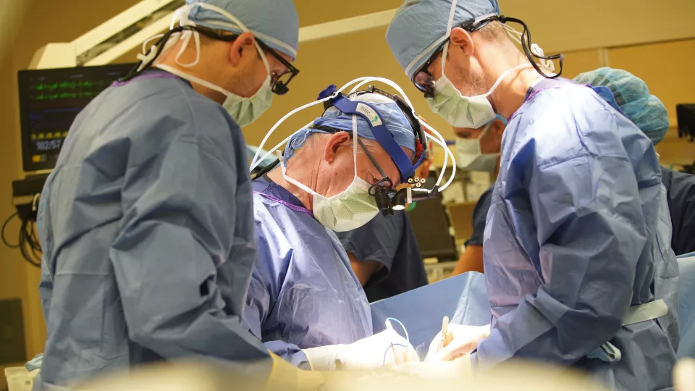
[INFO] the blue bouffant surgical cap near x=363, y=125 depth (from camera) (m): 1.74
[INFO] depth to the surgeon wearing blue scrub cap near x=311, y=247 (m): 1.71
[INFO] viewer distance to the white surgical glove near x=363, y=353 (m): 1.61
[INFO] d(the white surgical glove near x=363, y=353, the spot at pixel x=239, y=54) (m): 0.52
